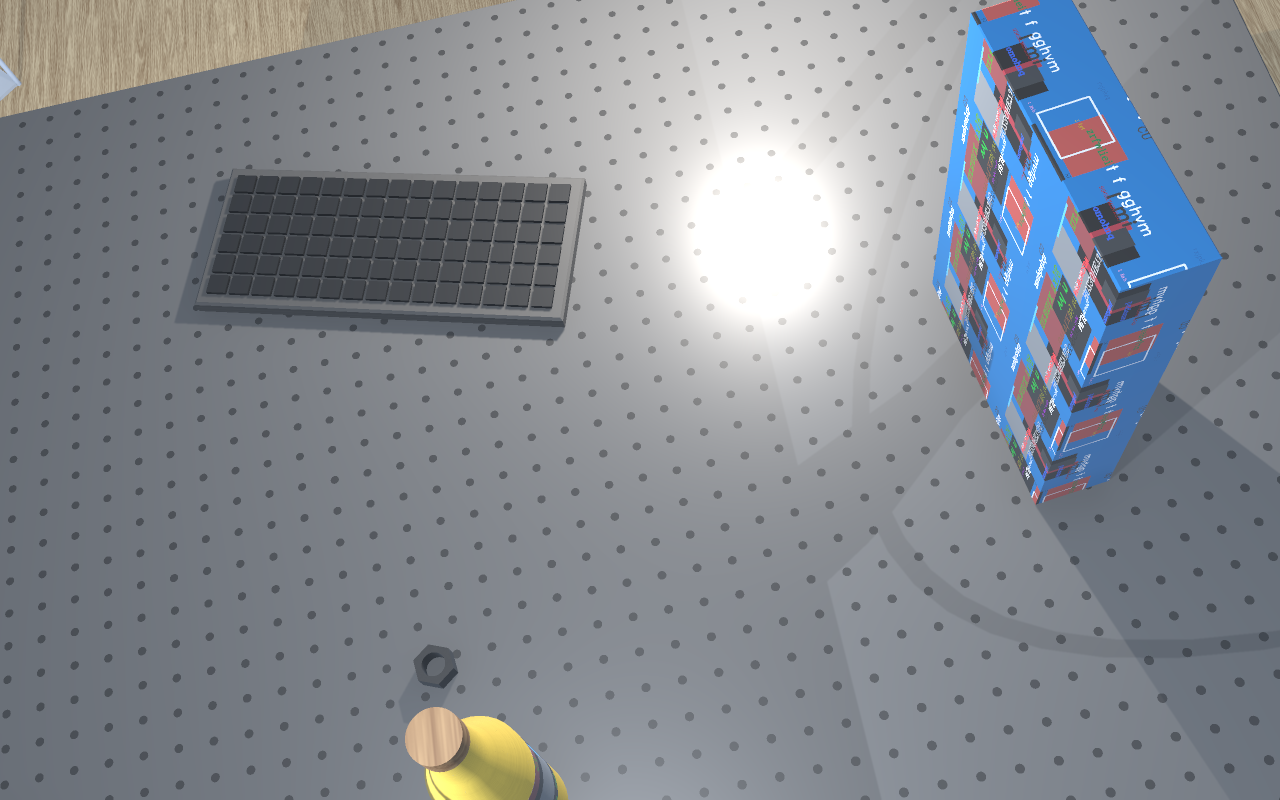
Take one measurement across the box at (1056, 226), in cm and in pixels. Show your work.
Physical span ≈ 25.1 cm
Edge pixels: (968, 35), (1142, 411)
Apparent span = √((1142 − 968)² + (411 − 35)²) = 414 px
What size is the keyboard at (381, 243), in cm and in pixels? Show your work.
Physical span ≈ 30.0 cm
Edge pixels: (213, 237), (576, 252)
Apparent span = √((576 − 213)² + (252 − 237)²) = 363 px
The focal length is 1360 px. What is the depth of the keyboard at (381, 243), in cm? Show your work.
Depth = focal length × physical span / apparent span = 1360 × 30.0 / 363 = 112.4 cm
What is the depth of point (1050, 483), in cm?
91.2
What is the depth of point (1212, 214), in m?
1.023
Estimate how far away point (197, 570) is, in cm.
100.3
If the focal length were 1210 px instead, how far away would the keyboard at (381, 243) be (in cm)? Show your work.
Depth = focal length × physical span / apparent span = 1210 × 30.0 / 363 = 100.0 cm
